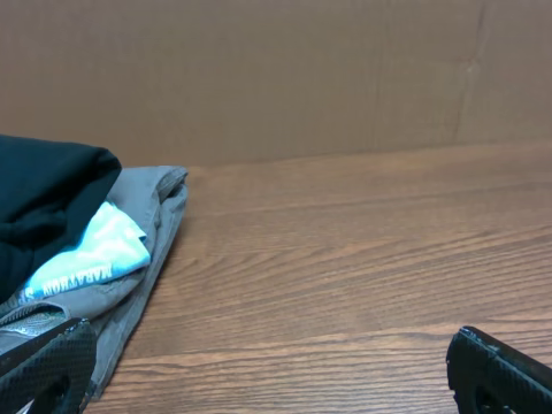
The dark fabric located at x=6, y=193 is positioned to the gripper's left.
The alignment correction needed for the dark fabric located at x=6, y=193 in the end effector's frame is 20.6 cm to the left and 4.2 cm down.
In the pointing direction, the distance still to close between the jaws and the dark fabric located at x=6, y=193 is 18.7 cm.
